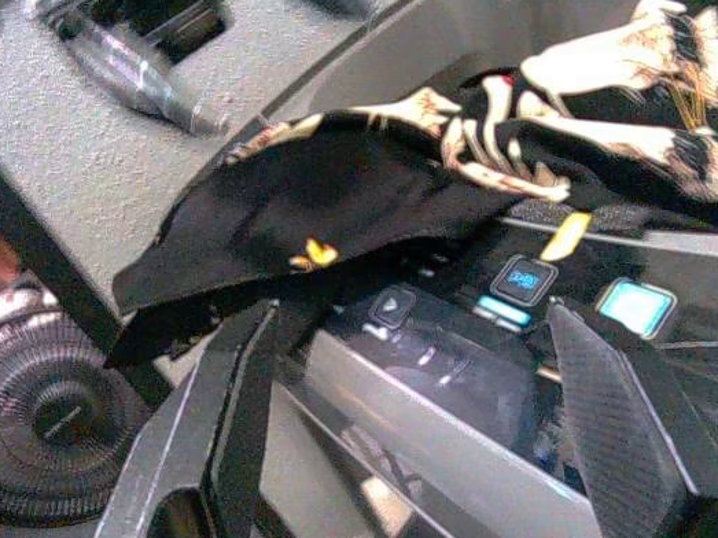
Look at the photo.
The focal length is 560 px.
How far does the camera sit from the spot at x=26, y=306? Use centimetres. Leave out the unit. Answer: 76.3
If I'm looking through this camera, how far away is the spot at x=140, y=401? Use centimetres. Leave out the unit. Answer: 87.2
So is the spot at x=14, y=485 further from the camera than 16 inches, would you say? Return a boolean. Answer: True
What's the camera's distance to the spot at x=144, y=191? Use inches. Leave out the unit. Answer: 23.4
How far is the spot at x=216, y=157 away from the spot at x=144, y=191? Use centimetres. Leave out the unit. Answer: 18.9
